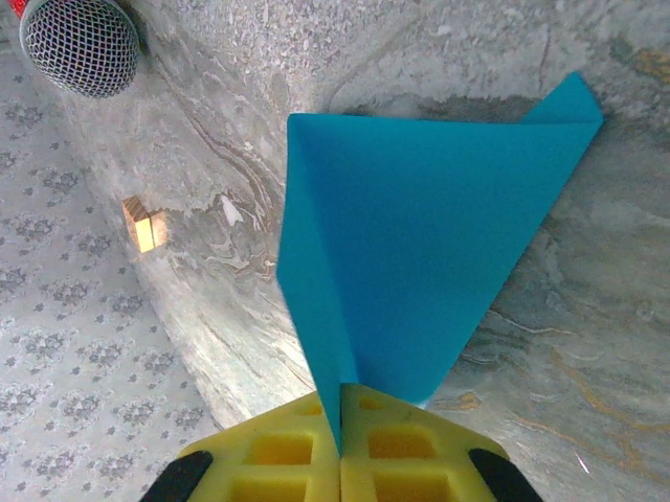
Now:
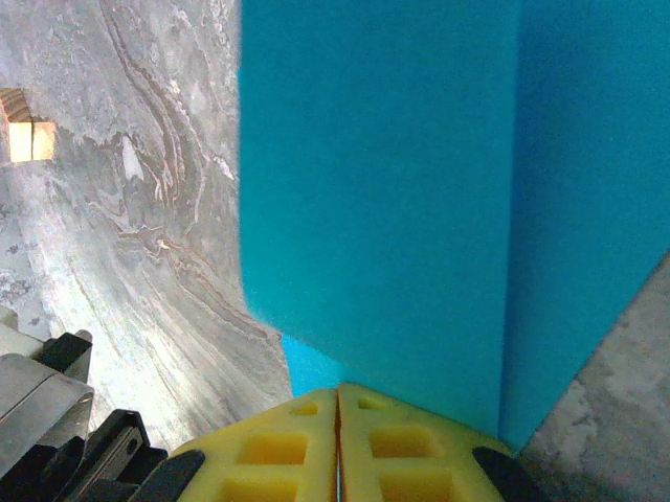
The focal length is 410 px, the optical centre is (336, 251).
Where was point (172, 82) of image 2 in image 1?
[246, 143]
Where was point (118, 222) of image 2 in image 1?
[232, 263]
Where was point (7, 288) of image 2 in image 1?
[157, 362]
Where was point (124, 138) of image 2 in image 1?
[221, 197]
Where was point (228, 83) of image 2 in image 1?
[282, 128]
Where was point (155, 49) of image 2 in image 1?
[229, 126]
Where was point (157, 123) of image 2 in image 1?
[243, 176]
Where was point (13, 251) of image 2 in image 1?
[153, 331]
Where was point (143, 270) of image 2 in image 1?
[260, 291]
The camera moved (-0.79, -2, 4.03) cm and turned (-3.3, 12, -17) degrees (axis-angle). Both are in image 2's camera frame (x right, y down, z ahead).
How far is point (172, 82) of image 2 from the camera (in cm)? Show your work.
Match in image 1: (246, 143)
Lens distortion: small
With the camera's turn undone = (246, 143) rotated by (3.3, -12, 17) degrees = (192, 73)
Shift in x = 192 − 172 = 20 px
Pixels from centre = 192 − 336 = -144 px
Depth = (focal length × move right − pixels from centre × move ahead) ÷ shift = (410 × (-0.79) − (-144) × 4.03) ÷ 20 = (-323.9 − (-580.32)) ÷ 20 = 256.42 ÷ 20 = 12.8 cm
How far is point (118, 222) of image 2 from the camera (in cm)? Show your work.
Match in image 1: (232, 263)
Lens distortion: small
With the camera's turn undone = (232, 263) rotated by (3.3, -12, 17) degrees = (140, 193)
Shift in y = 193 − 222 = -29 px
Pixels from centre = 193 − 251 = -58 px
Depth = (focal length × move down − pixels from centre × move ahead) ÷ shift = (410 × (-2) − (-58) × 4.03) ÷ (-29) = (-820 − (-233.74)) ÷ (-29) = -586.26 ÷ (-29) = 20.2 cm
